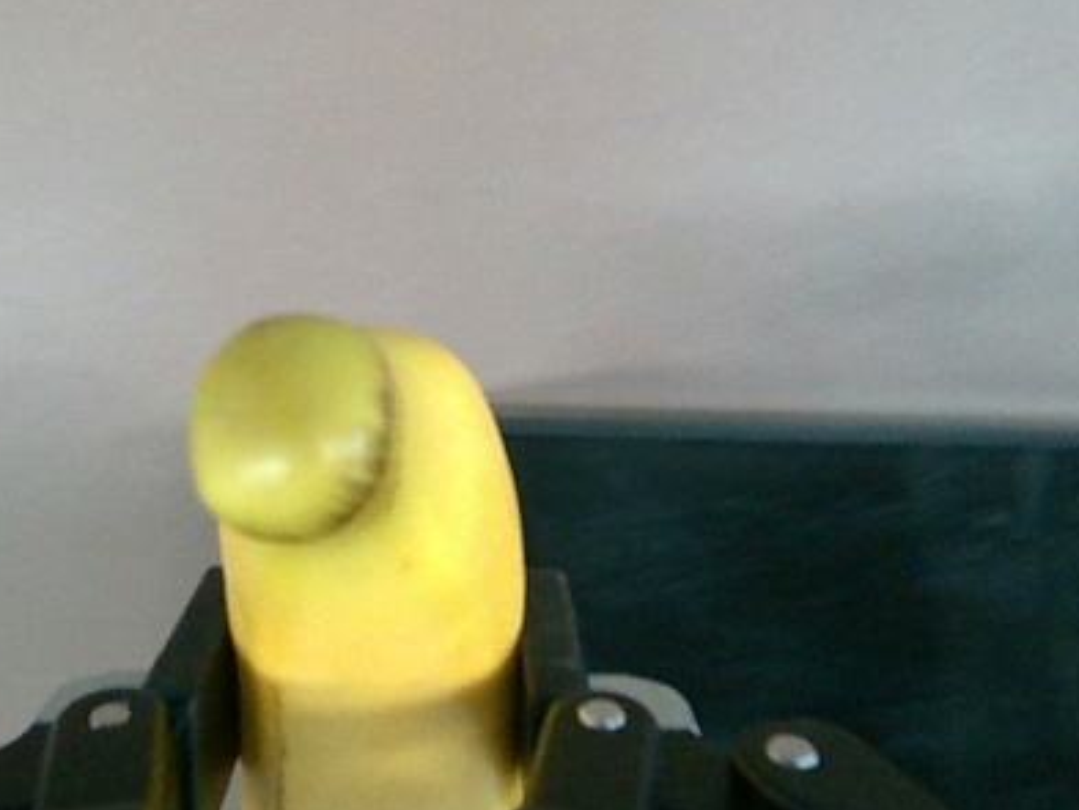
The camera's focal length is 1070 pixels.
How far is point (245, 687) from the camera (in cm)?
13.8
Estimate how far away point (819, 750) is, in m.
0.108
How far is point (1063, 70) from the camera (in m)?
0.358
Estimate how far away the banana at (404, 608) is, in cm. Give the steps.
Actual size ≈ 3.7 cm
Edge pixels: (232, 629), (524, 595)
Size in the image = sqrt((524 - 232)^2 + (629 - 595)^2) = 294 px
Distance from the camera = focal length * actual size / size in the image = 1070 * 3.7 / 294 = 13.5 cm
